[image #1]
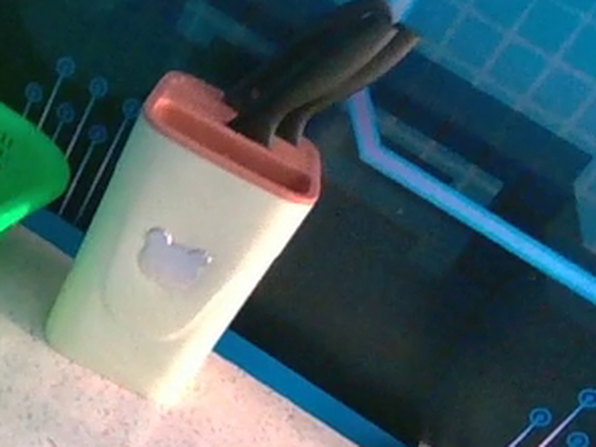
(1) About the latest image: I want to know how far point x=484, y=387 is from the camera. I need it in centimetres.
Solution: 71.1 centimeters
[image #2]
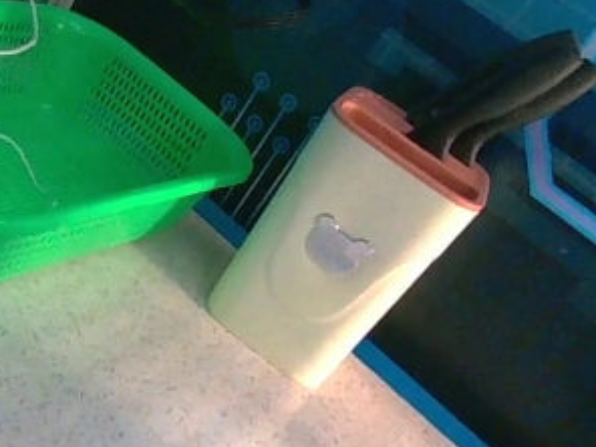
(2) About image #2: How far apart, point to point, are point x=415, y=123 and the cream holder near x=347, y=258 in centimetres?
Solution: 13.2 centimeters
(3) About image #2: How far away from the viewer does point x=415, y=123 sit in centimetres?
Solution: 65.3 centimeters
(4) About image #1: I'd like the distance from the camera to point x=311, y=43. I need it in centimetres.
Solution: 54.6 centimeters
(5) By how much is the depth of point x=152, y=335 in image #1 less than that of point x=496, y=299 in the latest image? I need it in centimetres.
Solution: 18.4 centimeters
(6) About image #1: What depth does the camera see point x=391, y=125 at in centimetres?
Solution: 65.6 centimeters
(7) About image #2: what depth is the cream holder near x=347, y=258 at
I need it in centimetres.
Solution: 59.8 centimeters
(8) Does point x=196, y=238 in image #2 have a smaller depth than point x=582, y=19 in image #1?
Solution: no
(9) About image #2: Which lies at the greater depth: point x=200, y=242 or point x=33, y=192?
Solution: point x=200, y=242
